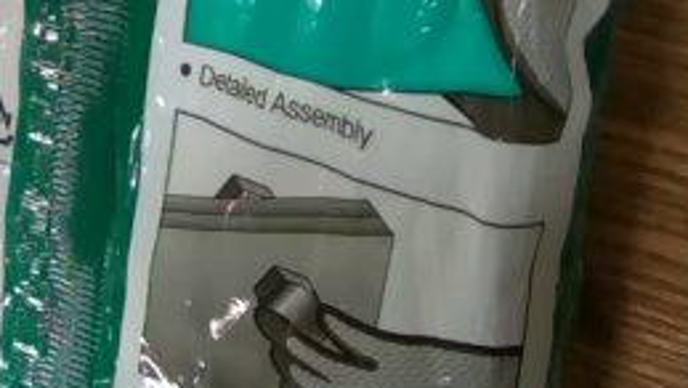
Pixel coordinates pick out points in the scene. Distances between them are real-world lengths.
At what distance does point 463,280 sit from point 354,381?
0.065 feet

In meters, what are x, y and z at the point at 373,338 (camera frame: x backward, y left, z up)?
(-0.102, -0.003, -0.017)

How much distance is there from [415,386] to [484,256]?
0.02 metres

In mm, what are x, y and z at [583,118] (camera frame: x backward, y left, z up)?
(-92, -25, 8)

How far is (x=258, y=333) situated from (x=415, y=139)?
0.03m

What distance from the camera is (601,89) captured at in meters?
0.10

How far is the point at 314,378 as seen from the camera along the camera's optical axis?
10.8 cm

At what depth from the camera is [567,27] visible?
87 mm

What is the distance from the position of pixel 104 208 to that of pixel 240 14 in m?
0.04

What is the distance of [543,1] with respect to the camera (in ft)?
0.28

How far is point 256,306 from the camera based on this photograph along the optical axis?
109 millimetres

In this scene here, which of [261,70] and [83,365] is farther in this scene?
[83,365]

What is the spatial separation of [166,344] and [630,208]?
0.206 feet

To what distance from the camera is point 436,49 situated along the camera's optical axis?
0.09 m

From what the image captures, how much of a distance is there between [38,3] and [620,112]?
7.6cm

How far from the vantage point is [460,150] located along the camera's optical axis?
9.2cm

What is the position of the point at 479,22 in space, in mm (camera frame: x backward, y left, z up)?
(-87, -14, 18)

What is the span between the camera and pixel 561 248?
0.317ft

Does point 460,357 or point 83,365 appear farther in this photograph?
point 83,365

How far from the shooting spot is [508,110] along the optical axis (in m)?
0.09
